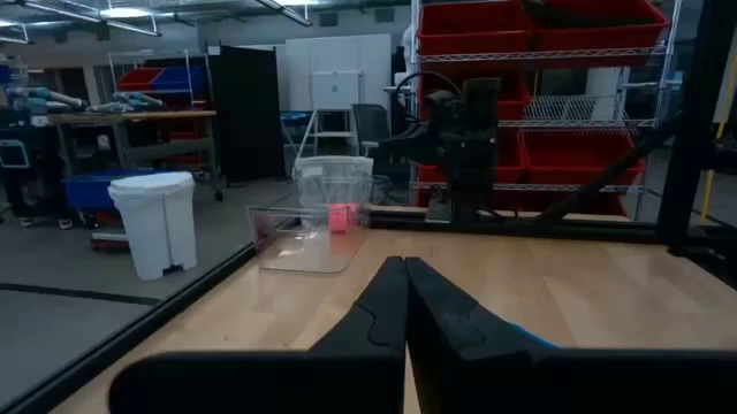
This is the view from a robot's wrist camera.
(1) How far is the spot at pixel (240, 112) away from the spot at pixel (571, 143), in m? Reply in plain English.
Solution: Approximately 3.75 meters.
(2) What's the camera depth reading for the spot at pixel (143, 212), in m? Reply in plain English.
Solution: It's about 2.18 meters away.
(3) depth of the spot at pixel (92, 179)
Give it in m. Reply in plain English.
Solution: 2.58 meters, roughly.
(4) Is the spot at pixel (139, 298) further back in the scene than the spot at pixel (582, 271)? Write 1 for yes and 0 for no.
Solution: 1
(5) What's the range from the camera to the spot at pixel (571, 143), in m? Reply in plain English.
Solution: It's roughly 2.03 meters from the lens.
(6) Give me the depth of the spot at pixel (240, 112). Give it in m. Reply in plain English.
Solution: Looks like 4.52 meters.
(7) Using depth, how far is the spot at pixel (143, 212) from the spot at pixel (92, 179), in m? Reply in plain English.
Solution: Looks like 0.77 meters.
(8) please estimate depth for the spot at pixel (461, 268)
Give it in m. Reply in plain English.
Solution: That's 0.59 meters.
